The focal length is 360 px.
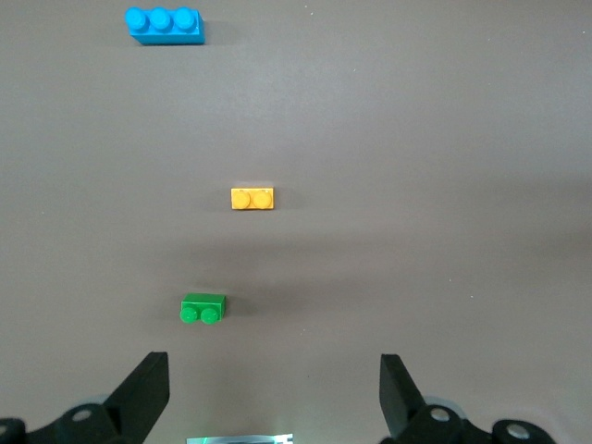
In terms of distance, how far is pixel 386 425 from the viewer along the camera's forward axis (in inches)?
26.45

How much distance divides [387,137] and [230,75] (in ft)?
0.853

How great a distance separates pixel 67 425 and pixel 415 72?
59.2cm

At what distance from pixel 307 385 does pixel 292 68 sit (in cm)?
53.8

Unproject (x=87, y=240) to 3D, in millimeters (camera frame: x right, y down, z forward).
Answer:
(-343, 23, 577)

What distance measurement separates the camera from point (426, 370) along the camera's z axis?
655 mm

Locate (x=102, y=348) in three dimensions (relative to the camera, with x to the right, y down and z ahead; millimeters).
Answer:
(-340, 211, 614)

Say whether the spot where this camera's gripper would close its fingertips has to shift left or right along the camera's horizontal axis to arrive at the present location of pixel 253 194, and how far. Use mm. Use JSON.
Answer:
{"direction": "left", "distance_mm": 57}

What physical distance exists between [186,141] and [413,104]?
0.359m

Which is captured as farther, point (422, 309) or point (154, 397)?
point (422, 309)

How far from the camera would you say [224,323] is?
2.022 ft

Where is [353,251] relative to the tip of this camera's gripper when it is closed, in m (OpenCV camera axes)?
(0.102, -0.020, 0.439)

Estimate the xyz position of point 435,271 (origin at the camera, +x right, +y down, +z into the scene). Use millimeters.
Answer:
(235, 79, 618)

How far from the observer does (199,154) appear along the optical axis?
0.560m

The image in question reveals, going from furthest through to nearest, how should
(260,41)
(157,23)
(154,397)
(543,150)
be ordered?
(543,150) > (260,41) > (157,23) > (154,397)

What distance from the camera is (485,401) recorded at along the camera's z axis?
0.674 m

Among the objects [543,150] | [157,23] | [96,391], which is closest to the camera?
[157,23]

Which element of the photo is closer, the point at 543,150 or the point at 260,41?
the point at 260,41

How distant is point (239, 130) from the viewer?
0.557 metres

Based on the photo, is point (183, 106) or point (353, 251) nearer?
point (183, 106)

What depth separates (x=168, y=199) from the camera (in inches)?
22.49

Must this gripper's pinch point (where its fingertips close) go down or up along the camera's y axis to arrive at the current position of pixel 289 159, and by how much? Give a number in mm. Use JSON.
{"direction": "up", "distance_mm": 168}

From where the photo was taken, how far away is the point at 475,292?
63.0 cm

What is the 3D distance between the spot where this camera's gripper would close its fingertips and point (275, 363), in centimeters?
50.6

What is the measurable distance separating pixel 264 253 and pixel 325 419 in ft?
1.111

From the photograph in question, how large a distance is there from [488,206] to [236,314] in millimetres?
465

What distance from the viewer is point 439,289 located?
62.5 centimetres
